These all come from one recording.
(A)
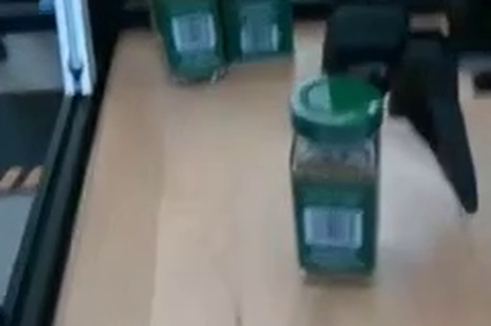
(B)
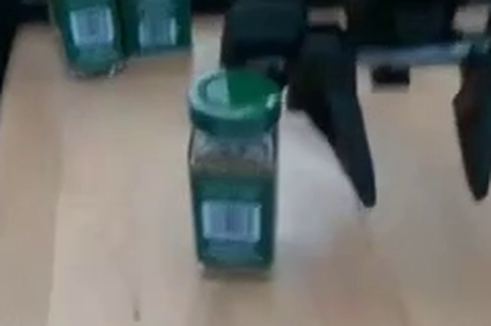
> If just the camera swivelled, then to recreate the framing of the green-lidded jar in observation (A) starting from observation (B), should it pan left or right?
left
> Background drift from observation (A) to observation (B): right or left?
left
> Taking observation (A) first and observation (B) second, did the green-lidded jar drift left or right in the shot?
left
